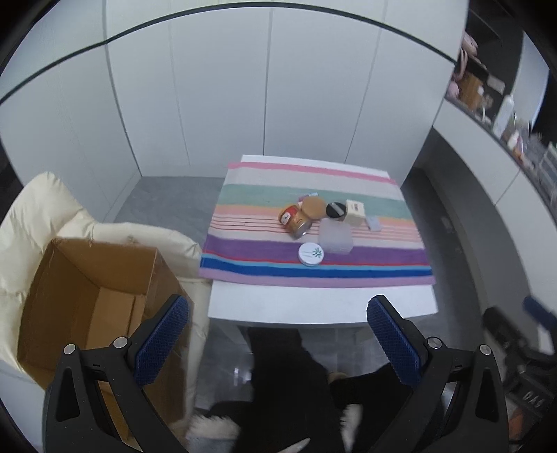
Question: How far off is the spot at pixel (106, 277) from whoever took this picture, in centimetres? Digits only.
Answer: 35.2

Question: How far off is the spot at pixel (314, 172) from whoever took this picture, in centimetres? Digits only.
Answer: 66.1

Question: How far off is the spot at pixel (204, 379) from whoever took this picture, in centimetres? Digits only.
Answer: 65.1

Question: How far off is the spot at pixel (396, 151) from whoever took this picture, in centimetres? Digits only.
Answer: 101.0

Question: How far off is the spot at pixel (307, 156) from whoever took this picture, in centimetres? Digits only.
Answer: 112.2

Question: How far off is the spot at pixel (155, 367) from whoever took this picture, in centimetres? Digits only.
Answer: 6.7

